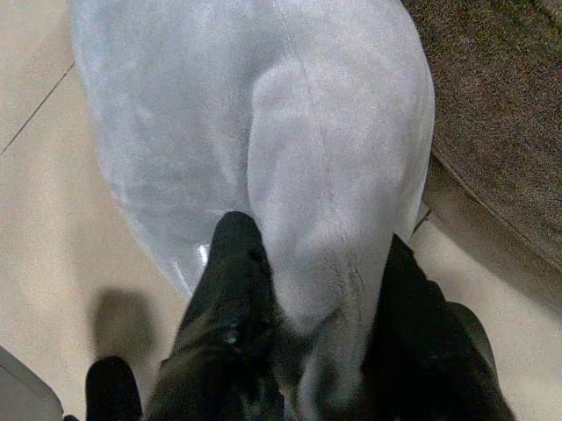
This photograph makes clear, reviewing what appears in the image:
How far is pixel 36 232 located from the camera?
0.565 m

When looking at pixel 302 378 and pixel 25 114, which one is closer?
pixel 302 378

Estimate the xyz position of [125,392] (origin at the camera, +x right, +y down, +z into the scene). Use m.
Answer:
(-0.226, 0.265, 0.508)

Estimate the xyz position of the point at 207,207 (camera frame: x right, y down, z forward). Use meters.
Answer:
(-0.021, 0.000, 0.101)

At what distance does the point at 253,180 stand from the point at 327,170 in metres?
0.017

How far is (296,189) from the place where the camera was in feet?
0.203

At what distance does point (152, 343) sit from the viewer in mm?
525

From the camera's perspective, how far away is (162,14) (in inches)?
3.53

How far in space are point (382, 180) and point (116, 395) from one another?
1.855 feet

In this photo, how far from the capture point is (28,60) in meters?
0.593

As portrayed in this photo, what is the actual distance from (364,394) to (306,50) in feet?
0.215

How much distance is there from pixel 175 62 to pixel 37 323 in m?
0.628

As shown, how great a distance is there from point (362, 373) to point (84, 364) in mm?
599

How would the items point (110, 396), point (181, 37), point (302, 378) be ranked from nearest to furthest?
point (302, 378) → point (181, 37) → point (110, 396)

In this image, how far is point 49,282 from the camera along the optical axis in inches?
21.95

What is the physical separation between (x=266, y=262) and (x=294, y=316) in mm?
11

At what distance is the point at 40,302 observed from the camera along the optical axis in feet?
1.828

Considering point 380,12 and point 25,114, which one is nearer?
point 380,12

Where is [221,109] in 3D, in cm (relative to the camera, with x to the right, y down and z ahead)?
(-1.4, -2.2, 8.0)

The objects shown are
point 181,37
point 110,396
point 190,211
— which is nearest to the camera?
point 181,37

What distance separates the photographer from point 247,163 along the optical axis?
80mm

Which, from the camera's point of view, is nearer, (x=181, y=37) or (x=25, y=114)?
(x=181, y=37)

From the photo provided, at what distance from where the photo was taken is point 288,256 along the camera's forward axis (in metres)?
0.062
